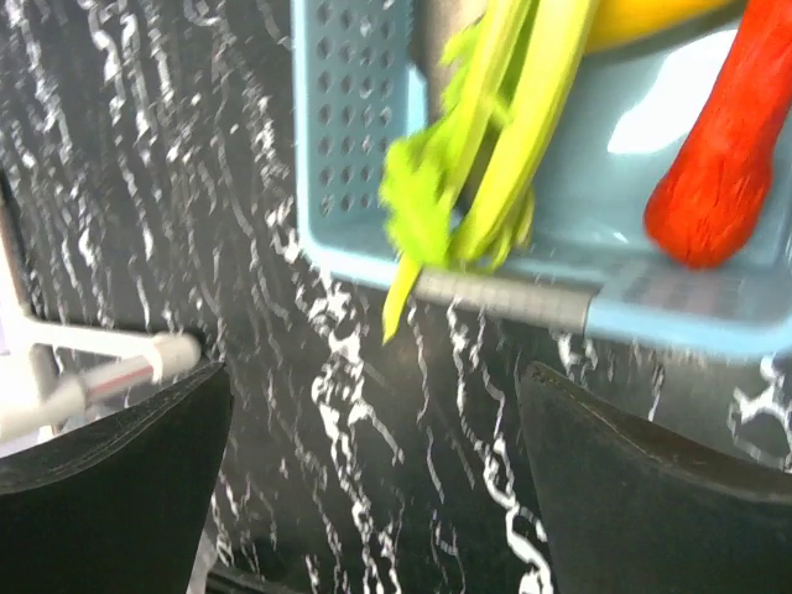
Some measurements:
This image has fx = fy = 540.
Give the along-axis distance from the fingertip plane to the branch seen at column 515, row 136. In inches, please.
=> 3.6in
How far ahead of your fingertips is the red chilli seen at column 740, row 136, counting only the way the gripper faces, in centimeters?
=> 8.2cm
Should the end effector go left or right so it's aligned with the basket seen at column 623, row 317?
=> right
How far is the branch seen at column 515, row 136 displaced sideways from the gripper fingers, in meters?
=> right: 0.053m
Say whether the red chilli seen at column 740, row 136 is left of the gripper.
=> no
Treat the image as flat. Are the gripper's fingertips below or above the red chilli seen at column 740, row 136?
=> below
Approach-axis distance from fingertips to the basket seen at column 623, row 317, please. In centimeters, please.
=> 3.4cm
